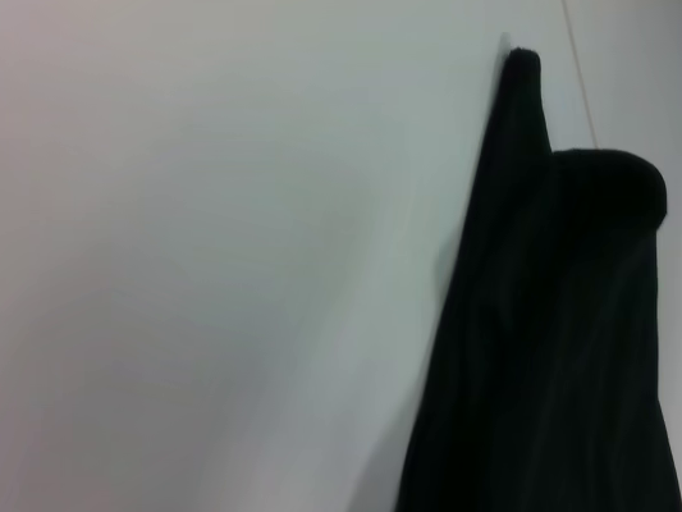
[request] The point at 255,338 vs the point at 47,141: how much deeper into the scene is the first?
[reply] It's 3.7 cm deeper.
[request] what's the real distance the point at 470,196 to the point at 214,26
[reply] They're about 13.3 cm apart.
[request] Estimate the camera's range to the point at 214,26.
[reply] About 15.1 cm.
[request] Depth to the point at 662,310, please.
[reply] 61.7 cm from the camera.
